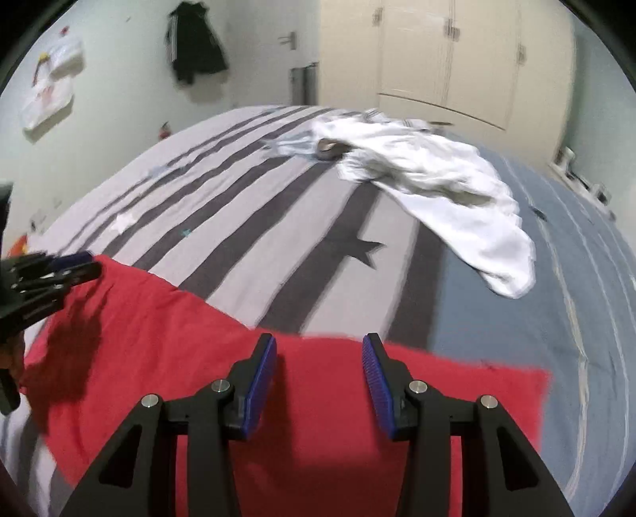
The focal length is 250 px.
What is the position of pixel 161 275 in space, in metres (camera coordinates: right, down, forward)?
(-0.178, 0.003, 0.238)

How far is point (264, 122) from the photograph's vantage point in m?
0.645

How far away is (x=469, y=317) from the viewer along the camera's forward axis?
0.204 metres

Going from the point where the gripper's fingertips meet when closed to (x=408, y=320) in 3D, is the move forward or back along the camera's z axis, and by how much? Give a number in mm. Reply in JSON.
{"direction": "forward", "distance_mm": 73}

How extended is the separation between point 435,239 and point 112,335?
364 millimetres

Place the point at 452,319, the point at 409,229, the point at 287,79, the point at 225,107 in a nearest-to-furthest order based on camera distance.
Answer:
the point at 452,319 → the point at 409,229 → the point at 287,79 → the point at 225,107

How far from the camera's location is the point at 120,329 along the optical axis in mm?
157

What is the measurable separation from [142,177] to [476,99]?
1512 millimetres

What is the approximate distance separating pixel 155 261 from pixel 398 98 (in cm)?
141.8

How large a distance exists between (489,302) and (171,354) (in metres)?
0.301

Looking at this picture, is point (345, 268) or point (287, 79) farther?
point (287, 79)

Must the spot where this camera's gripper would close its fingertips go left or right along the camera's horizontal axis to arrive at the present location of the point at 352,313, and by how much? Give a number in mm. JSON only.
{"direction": "right", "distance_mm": 29}

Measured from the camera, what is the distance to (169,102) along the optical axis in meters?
1.401

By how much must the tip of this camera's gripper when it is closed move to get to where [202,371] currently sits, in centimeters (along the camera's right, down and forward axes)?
(-7.6, 2.7, 0.6)

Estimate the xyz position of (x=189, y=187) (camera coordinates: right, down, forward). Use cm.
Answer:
(-23.4, -15.5, 37.8)

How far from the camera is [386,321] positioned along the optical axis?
0.664ft

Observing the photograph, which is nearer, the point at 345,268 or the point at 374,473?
the point at 374,473

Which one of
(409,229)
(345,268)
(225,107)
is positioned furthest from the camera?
(225,107)

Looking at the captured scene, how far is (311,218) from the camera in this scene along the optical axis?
30.0 centimetres

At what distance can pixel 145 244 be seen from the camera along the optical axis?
27.6 cm

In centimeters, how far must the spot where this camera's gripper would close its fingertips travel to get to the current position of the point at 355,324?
7.8

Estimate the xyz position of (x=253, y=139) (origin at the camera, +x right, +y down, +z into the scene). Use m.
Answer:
(-0.162, -0.332, 0.529)

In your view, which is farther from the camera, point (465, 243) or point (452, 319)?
point (465, 243)

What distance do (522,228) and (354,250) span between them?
33.3 cm

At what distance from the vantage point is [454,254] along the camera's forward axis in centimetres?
26.1

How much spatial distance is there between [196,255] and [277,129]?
49.4cm

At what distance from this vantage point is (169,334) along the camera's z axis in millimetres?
159
